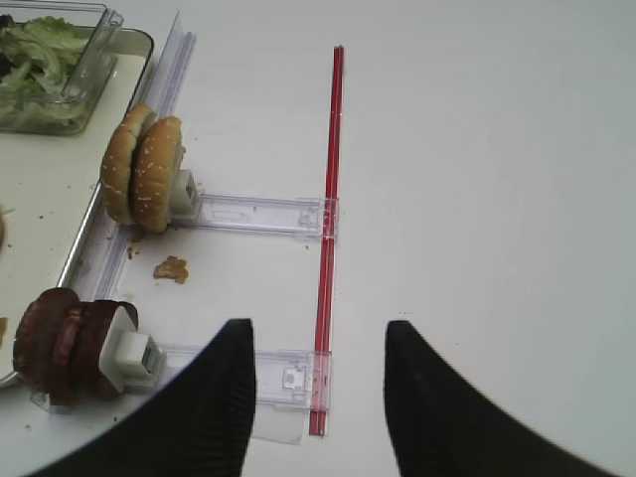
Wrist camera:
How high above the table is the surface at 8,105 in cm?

2.5

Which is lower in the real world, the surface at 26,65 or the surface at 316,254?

surface at 316,254

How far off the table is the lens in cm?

33.5

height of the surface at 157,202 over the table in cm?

6.5

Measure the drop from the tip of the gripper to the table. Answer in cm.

21.8

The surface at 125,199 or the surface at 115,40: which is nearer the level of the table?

surface at 115,40

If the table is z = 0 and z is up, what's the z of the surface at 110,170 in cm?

7.9

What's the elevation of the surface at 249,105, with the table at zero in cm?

0.0

